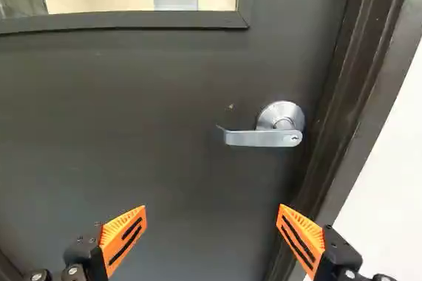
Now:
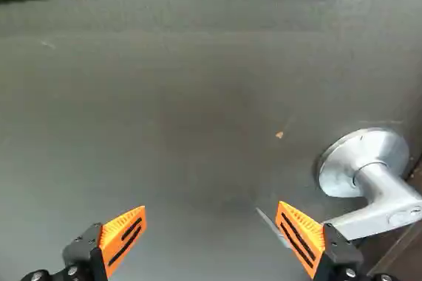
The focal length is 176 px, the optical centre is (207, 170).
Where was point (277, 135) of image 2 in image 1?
[229, 106]
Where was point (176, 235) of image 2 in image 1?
[172, 183]
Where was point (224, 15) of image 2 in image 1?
[195, 42]
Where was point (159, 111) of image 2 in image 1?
[161, 93]
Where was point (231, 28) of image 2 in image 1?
[199, 48]
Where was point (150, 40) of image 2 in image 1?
[157, 54]
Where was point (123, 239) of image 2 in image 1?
on the gripper
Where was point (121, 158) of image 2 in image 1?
[137, 124]
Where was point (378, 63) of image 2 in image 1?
[276, 64]
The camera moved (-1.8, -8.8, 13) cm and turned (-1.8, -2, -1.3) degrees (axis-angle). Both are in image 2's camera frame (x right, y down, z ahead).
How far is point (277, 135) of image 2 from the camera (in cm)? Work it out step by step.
Same point in image 1: (229, 106)
Lens distortion: small
Corrected for the turn = (229, 106) rotated by (1.8, 2, 1.3) degrees = (237, 100)
Shift in x = 237 - 277 = -40 px
Pixels from centre = 237 - 207 = 30 px
Depth = (focal length * move right - pixels from centre * move ahead) / shift = (176 * (-1.8) - 30 * 13) / (-40) = (-316.8 - 390) / (-40) = -706.8 / (-40) = 17.7 cm
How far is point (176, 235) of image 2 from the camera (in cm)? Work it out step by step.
Same point in image 1: (172, 183)
Lens distortion: small
Corrected for the turn = (172, 183) rotated by (1.8, 2, 1.3) degrees = (178, 177)
Shift in y = 177 - 235 = -58 px
Pixels from centre = 177 - 170 = 7 px
Depth = (focal length * move down - pixels from centre * move ahead) / shift = (176 * (-8.8) - 7 * 13) / (-58) = (-1548.8 - 91) / (-58) = -1639.8 / (-58) = 28.3 cm
